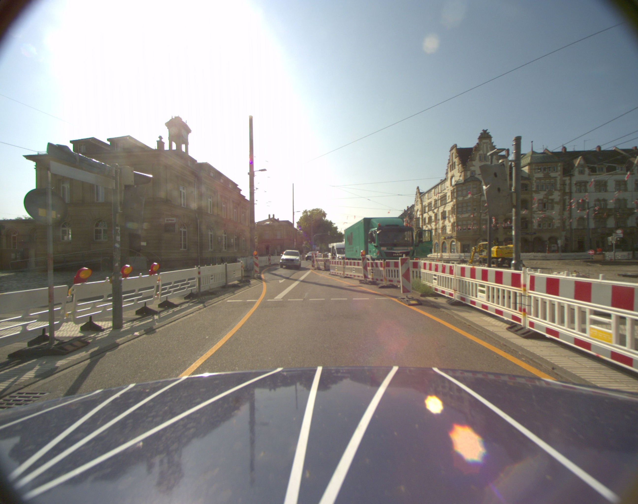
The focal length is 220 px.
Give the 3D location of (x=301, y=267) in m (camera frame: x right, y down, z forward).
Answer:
(-2.09, 1.38, 24.39)

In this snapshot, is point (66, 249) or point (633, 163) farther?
point (633, 163)

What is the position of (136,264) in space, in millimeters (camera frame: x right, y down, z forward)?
(-14750, 827, 17965)

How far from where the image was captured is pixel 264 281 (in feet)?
43.3

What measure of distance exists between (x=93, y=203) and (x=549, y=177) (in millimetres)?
67354

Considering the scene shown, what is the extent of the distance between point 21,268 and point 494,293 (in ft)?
118

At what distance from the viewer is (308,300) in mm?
7748

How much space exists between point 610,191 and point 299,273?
64.1 meters

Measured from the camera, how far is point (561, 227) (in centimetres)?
4181

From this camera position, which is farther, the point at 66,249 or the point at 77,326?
the point at 66,249

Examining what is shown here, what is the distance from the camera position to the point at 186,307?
7089mm

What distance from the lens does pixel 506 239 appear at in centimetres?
4452

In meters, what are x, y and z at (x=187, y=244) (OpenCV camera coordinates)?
(-13.86, -1.08, 23.37)

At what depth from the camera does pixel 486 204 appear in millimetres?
4127

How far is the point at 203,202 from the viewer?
986 inches

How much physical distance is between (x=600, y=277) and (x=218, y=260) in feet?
113

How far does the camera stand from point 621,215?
43.0 meters

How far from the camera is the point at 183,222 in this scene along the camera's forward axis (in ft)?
75.0

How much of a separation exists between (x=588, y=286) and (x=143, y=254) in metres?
31.8

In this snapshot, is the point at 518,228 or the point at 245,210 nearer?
the point at 245,210

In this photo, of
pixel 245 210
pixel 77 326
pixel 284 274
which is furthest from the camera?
pixel 245 210

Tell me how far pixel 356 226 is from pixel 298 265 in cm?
763

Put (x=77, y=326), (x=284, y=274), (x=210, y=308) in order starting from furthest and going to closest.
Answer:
(x=284, y=274) > (x=210, y=308) > (x=77, y=326)
